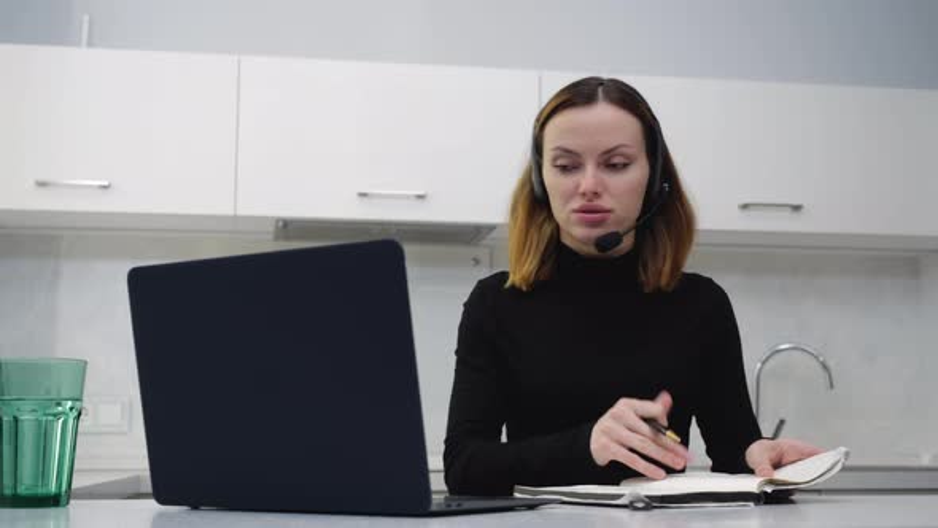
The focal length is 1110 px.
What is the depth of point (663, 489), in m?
1.058
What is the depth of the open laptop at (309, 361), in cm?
91.2
